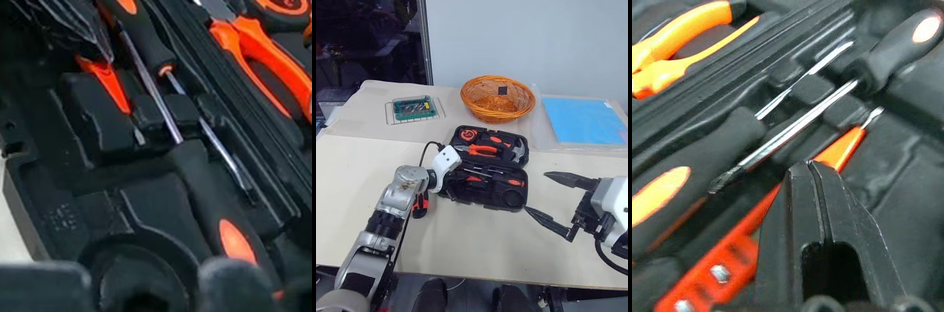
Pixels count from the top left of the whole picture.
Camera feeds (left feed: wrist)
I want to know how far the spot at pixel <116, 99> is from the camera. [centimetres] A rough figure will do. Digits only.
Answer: 30
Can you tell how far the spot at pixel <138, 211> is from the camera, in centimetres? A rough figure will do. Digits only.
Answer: 27
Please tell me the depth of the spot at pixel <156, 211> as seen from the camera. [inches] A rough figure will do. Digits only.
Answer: 11
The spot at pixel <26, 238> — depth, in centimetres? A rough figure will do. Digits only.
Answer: 25
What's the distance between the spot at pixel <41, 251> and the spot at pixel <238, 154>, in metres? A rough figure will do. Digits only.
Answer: 0.12
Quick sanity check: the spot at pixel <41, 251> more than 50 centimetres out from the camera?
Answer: no
